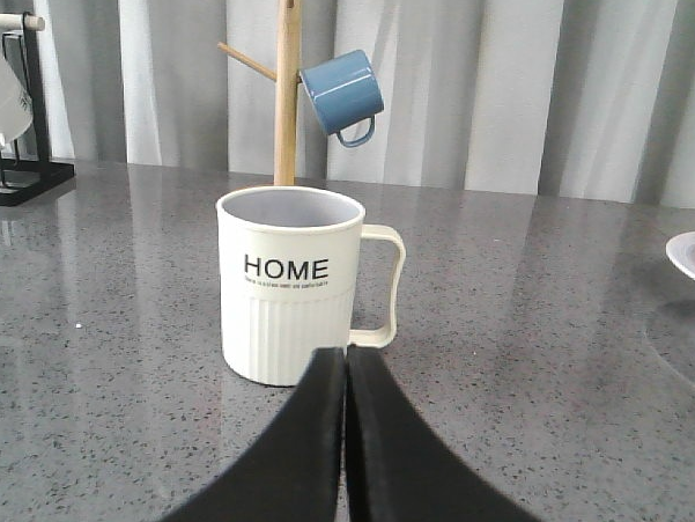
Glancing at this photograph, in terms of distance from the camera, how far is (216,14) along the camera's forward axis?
725 millimetres

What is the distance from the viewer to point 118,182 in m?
0.675

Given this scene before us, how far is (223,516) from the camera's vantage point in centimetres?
6.2

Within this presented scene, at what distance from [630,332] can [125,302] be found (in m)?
0.363

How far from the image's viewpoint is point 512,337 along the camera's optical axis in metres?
0.399

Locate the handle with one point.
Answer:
[382,287]

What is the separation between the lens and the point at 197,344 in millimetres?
363

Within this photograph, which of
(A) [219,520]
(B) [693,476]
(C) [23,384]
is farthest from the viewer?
(C) [23,384]

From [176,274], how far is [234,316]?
15.8 centimetres

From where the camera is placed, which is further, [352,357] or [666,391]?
[666,391]

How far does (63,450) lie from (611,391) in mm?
301

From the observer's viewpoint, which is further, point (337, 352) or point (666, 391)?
point (666, 391)

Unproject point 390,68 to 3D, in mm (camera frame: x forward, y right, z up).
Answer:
(697, 52, 235)

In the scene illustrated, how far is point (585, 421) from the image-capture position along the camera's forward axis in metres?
0.318

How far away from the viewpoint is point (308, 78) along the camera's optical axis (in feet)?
1.825

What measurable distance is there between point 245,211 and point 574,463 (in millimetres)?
225

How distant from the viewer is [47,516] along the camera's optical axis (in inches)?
9.26

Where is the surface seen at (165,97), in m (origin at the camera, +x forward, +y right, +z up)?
(0.734, -0.235, 0.211)
